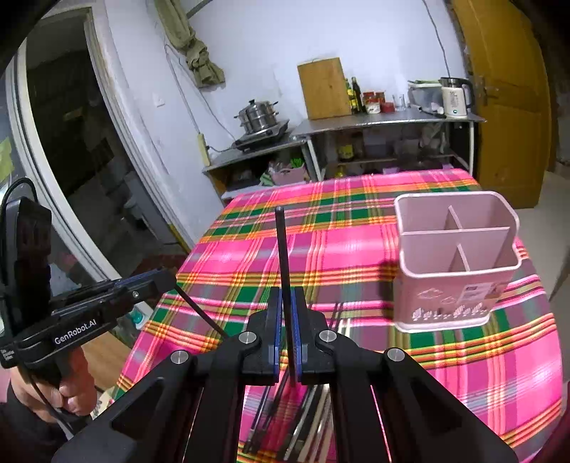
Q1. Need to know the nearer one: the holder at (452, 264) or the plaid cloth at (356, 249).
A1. holder

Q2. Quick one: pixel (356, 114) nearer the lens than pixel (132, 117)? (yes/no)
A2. no

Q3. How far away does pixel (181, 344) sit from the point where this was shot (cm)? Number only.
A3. 32.5

